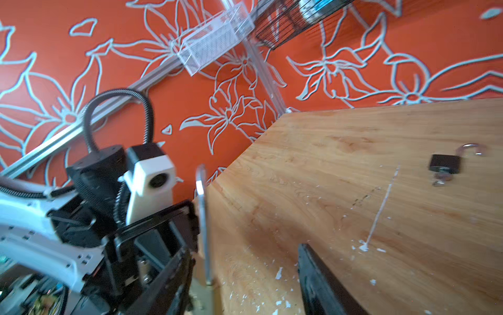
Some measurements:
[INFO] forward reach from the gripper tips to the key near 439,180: 160 mm
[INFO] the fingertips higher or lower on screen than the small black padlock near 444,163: lower
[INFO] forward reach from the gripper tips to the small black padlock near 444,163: 175 mm
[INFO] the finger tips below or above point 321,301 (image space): above
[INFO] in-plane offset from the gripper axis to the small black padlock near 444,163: 317 mm right, 53 mm down
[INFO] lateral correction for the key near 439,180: right
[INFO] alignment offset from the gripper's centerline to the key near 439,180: 303 mm right, 72 mm down
